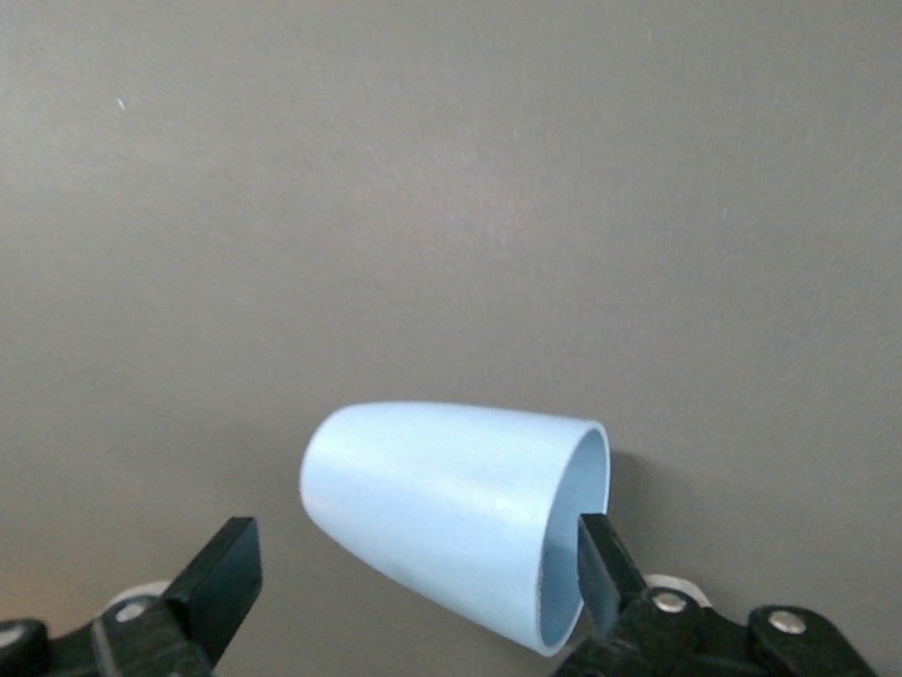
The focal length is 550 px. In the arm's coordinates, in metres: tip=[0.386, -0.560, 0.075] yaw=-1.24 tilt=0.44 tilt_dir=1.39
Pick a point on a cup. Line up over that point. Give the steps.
Cup: at (458, 499)
Where the gripper would land: (433, 544)
Error right in the image ~ 0.009 m
Error up in the image ~ 0.014 m
Image right, in the arm's axes = (cos(yaw), sin(yaw)) = (cos(-1.24), sin(-1.24)) = (0.325, -0.946)
Image up, in the arm's axes = (-sin(yaw), cos(yaw)) = (0.946, 0.325)
Move = error right * image right + error up * image up = 0.009 * (0.325, -0.946) + 0.014 * (0.946, 0.325) = (0.016, -0.004) m
New position = tip + move = (0.386, -0.560) + (0.016, -0.004) = (0.402, -0.564) m
Distance to move = sqrt(0.016**2 + (-0.004)**2) = 0.016 m
Lined up before the move (within 0.02 m)? 0.016 < 0.02, so yes
